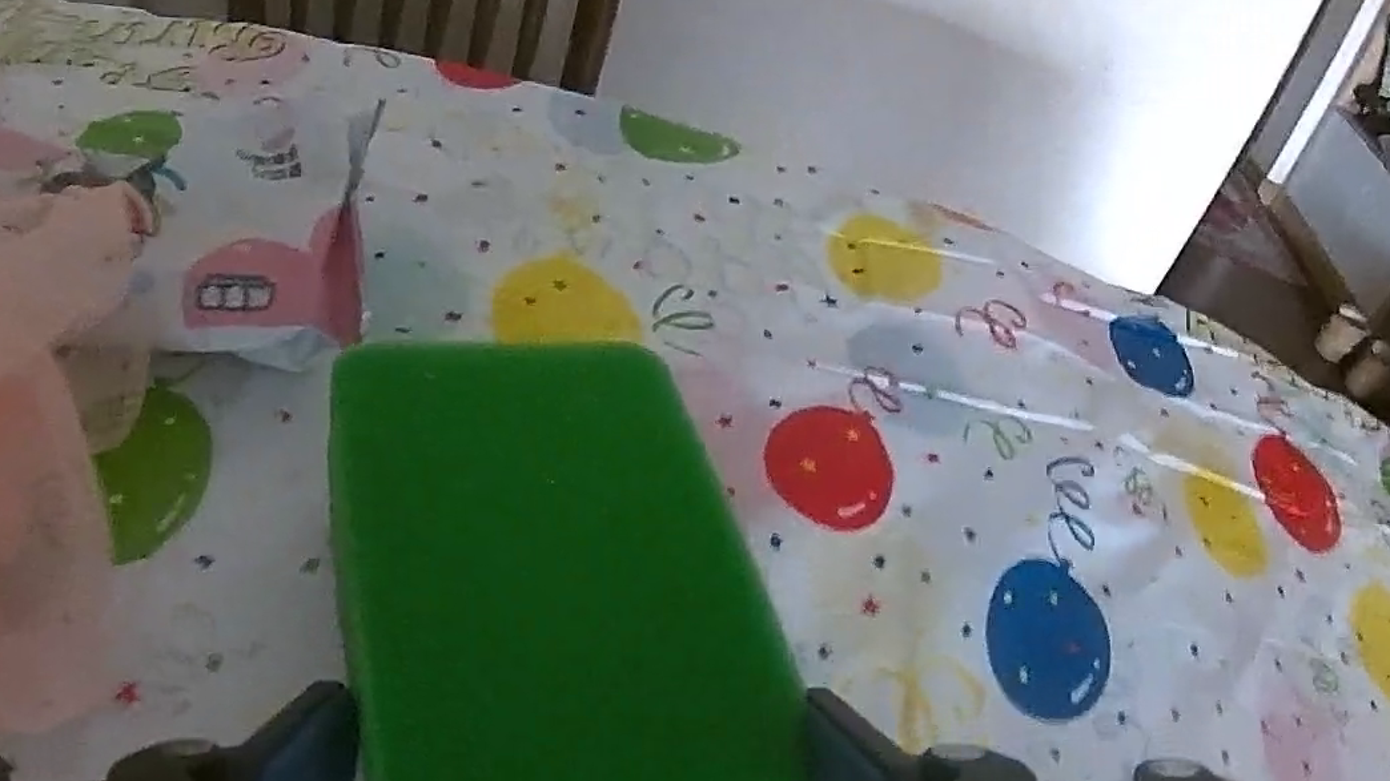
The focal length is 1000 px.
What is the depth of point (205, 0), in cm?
98.6
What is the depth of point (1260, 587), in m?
0.251
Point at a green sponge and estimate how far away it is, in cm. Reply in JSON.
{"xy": [581, 697], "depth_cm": 13.3}
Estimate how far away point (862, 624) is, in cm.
21.9
